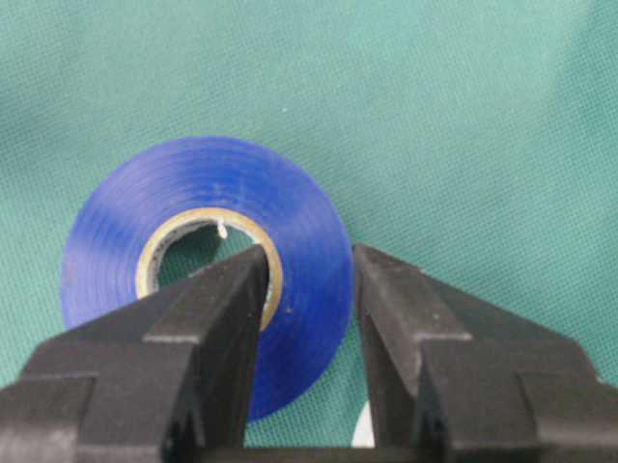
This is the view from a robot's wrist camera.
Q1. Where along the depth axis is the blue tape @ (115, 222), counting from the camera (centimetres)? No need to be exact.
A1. 14

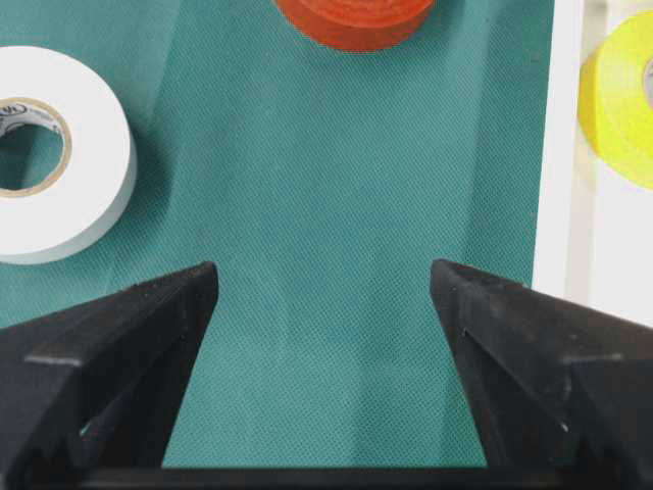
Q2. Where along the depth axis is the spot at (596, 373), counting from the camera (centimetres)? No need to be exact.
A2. 8

